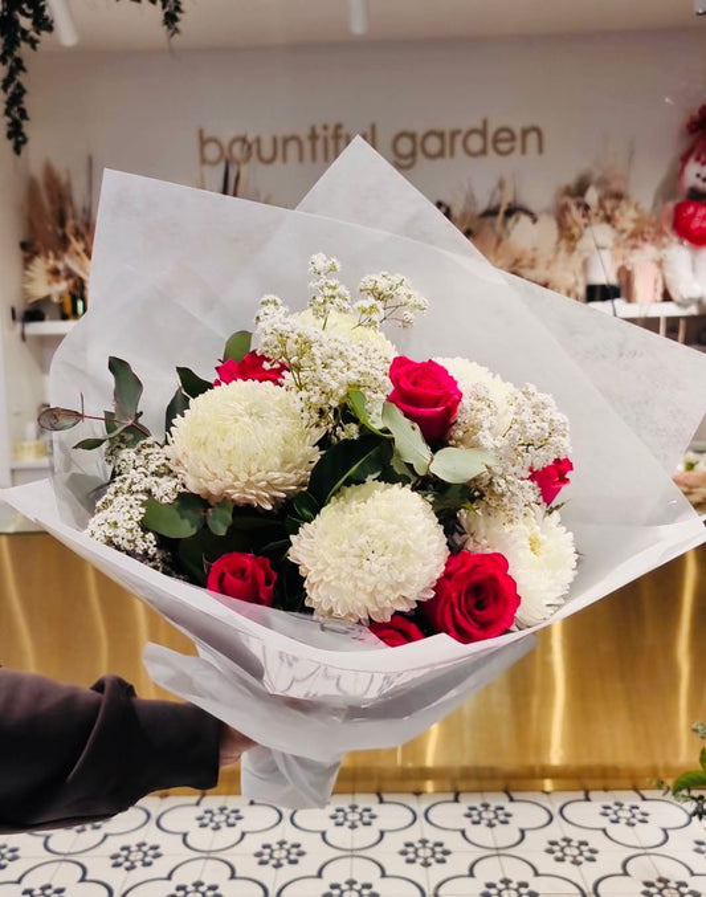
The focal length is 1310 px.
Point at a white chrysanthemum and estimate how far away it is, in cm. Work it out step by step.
Position in the image: (370, 553)
Edge pixels: (306, 582), (437, 522)
Size in pixels = √((437 - 306)² + (582 - 522)²) = 144 px
Physical size ≈ 10.8 cm
Distance from the camera = focal length × physical size / size in pixels = 1310 × 10.8 / 144 = 98.3 cm
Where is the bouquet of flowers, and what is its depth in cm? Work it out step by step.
Position in the image: (345, 476)
Edge pixels: (43, 416), (567, 531)
Size in pixels = √((567 - 43)² + (531 - 416)²) = 536 px
Physical size ≈ 42.2 cm
Distance from the camera = focal length × physical size / size in pixels = 1310 × 42.2 / 536 = 103.1 cm
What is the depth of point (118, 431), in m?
1.112
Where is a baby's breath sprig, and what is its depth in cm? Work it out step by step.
Position in the image: (388, 301)
Edge pixels: (355, 302), (428, 304)
Size in pixels = √((428 - 355)² + (304 - 302)²) = 73 px
Physical size ≈ 6.0 cm
Distance from the camera = focal length × physical size / size in pixels = 1310 × 6.0 / 73 = 107.7 cm
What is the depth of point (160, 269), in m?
1.163
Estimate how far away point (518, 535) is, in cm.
104.2
